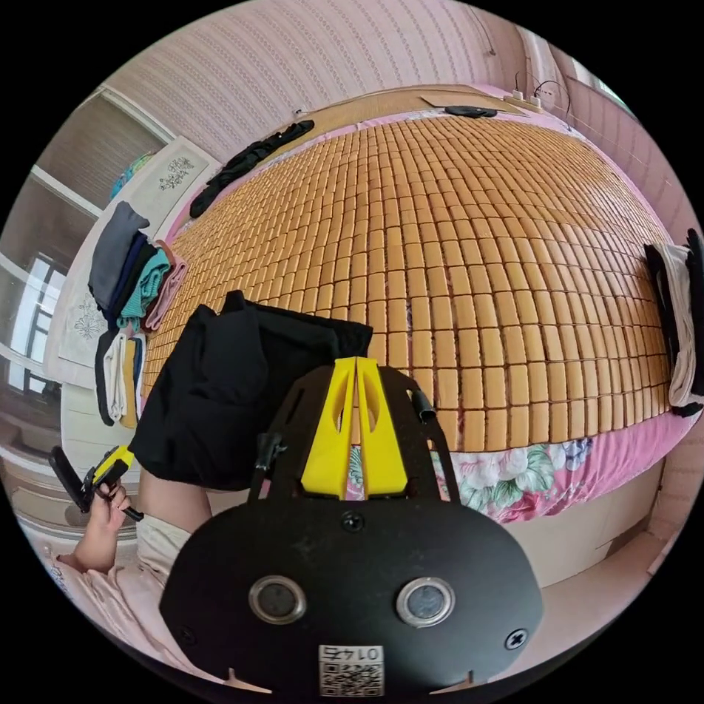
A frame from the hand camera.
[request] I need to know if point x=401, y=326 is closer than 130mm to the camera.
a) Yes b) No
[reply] b
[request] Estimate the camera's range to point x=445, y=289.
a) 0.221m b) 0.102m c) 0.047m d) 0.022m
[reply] a
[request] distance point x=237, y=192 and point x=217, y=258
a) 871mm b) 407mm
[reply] b
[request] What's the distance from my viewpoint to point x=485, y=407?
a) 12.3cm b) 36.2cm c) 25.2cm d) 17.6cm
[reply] d
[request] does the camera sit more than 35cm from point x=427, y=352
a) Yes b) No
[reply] b
